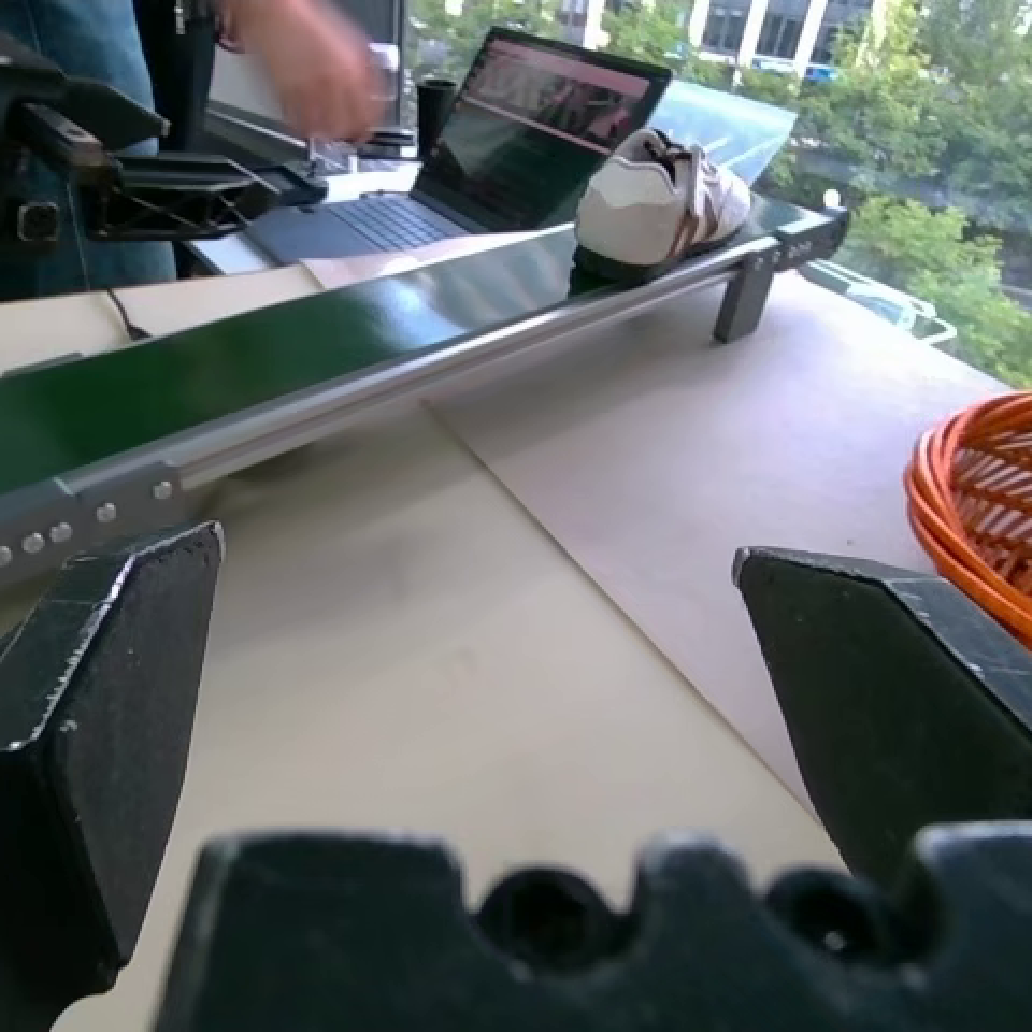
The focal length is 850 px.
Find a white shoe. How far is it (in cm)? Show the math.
Location: (656, 205)
Edges: (607, 277), (704, 154)
Apparent size = √((704 − 607)² + (277 − 154)²) = 157 px
True size ≈ 7.7 cm
Depth = focal length × true size / apparent size = 850 × 7.7 / 157 = 41.7 cm
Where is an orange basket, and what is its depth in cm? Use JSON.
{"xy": [1015, 484], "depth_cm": 34.7}
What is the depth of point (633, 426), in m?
0.429
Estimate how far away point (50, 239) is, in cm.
29.2
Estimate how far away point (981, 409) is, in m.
0.335
